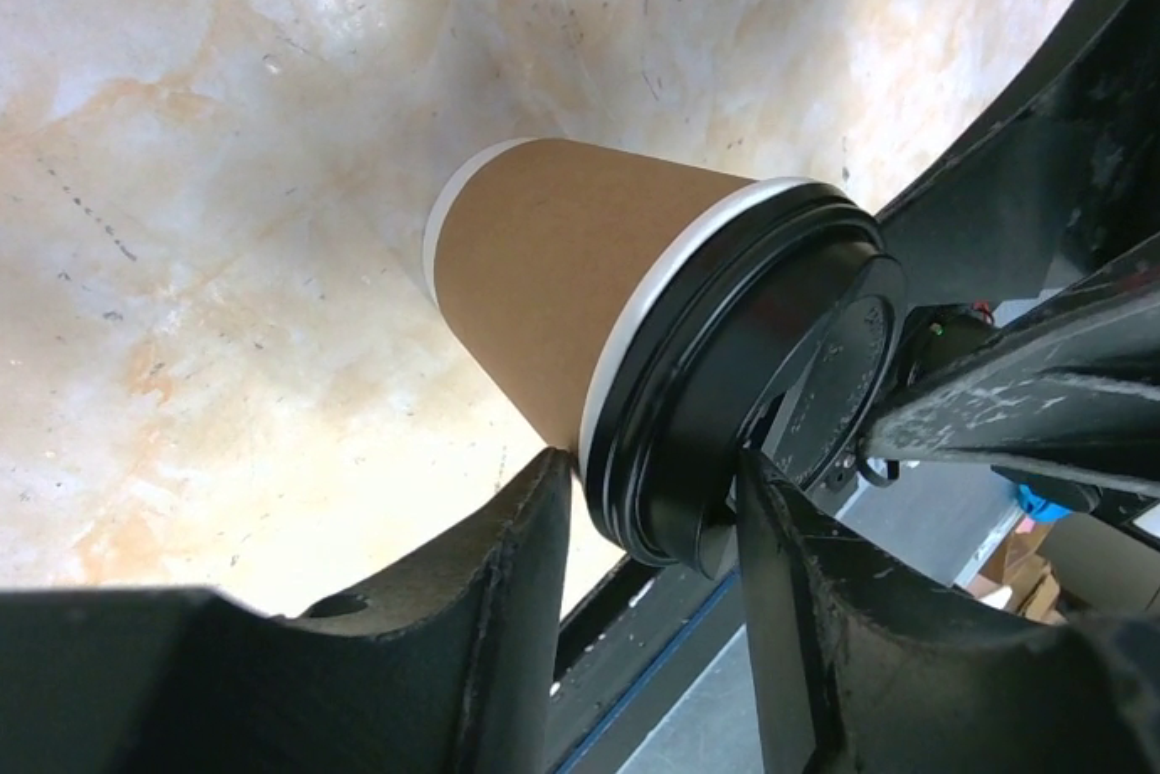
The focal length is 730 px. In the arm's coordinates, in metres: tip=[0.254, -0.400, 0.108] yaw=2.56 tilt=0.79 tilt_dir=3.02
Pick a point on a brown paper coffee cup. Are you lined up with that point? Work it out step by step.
Brown paper coffee cup: pixel (567, 226)
Spot straight below the gripper: (436, 312)
Gap right in the image ≈ 0.006 m
Gap up in the image ≈ 0.040 m
Image right, in the arm's axes = (cos(yaw), sin(yaw)) = (cos(2.56), sin(2.56)) = (-0.836, 0.549)
Image up, in the arm's axes = (-sin(yaw), cos(yaw)) = (-0.549, -0.836)
Move = gap right × image right + gap up × image up = 0.006 × (-0.836, 0.549) + 0.040 × (-0.549, -0.836) = (-0.027, -0.030) m
New position = tip + move = (0.254, -0.400) + (-0.027, -0.030) = (0.227, -0.430) m
Distance to move = √((-0.027)² + (-0.030)²) = 0.040 m
Lined up (within 0.02 m)? 0.040 ≥ 0.02, so no
